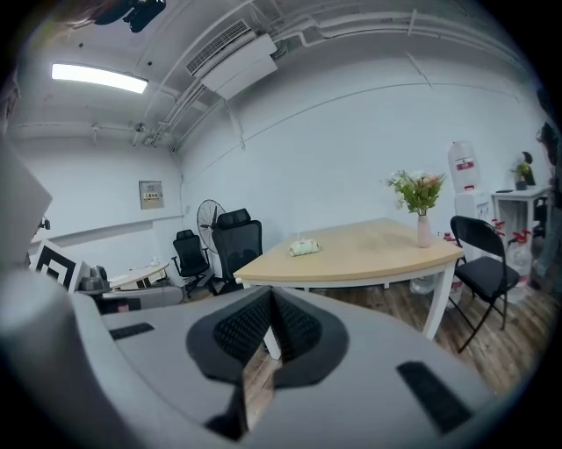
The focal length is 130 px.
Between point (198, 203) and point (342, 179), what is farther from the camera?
point (198, 203)

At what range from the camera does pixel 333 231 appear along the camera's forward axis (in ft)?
3.574

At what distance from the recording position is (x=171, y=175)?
7.331ft

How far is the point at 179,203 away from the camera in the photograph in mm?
2349

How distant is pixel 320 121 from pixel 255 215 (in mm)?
1362

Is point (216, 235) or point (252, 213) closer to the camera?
point (216, 235)

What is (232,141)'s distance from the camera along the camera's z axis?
5.682 feet

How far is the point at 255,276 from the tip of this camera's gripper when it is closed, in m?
0.524

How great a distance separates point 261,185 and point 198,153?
1.601 meters

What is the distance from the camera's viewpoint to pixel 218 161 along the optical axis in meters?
1.897

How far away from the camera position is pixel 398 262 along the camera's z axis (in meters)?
0.357

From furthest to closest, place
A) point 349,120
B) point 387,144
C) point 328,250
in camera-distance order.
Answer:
point 349,120 > point 387,144 > point 328,250

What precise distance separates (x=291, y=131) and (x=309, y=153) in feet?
1.206

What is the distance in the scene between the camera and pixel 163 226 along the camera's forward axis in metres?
2.039

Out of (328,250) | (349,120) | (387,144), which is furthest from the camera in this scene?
(349,120)

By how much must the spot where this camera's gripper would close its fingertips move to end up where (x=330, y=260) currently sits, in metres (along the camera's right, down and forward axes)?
(0.246, 0.115, 0.449)

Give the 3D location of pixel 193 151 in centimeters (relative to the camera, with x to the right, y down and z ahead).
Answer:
(-162.7, -141.2, 215.0)

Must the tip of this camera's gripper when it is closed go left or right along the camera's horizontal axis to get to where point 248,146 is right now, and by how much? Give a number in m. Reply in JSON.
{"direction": "left", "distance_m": 0.386}

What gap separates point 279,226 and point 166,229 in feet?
7.123

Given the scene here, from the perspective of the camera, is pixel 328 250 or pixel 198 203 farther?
pixel 198 203

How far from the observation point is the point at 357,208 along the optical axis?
1.191 metres

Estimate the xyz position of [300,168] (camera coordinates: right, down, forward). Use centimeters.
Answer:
(26.0, -60.2, 138.3)

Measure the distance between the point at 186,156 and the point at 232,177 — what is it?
1501 millimetres

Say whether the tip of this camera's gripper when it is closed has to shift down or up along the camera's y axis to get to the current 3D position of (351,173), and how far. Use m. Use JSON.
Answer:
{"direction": "up", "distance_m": 0.552}

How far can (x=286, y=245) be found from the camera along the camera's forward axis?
1.014 m

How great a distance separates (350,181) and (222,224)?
134.8cm

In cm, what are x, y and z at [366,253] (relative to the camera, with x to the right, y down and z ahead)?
(39.9, 13.2, 51.9)
